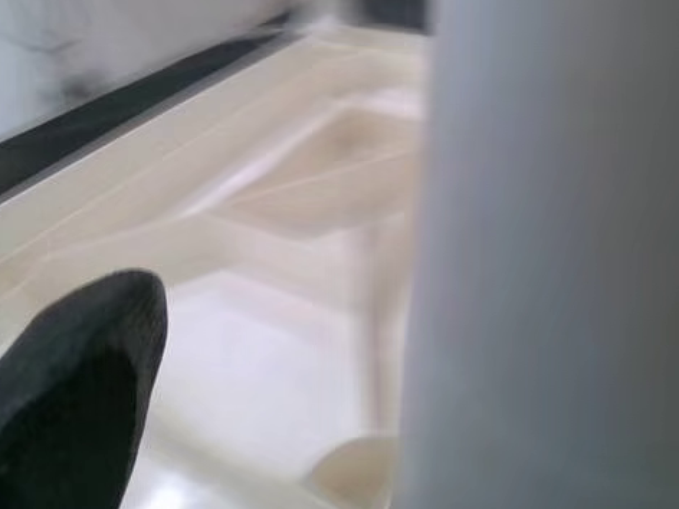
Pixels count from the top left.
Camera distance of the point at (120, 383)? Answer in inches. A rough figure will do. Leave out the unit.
3

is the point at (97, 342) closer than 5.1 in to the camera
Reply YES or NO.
YES

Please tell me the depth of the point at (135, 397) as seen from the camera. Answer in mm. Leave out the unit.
80

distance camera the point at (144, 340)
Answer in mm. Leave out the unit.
85

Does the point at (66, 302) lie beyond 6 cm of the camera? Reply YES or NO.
YES

